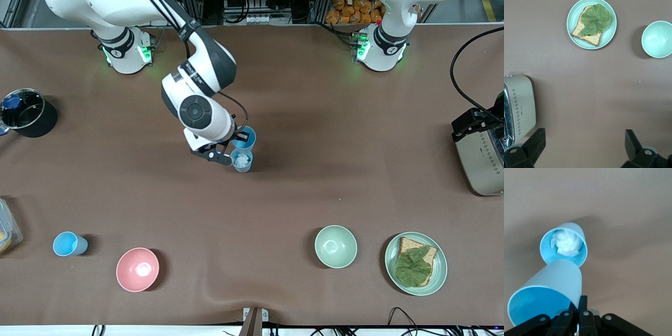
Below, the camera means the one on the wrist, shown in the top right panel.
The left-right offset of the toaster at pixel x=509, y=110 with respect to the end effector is 0.27 meters to the left.
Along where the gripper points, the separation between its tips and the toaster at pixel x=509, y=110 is 0.27 meters.
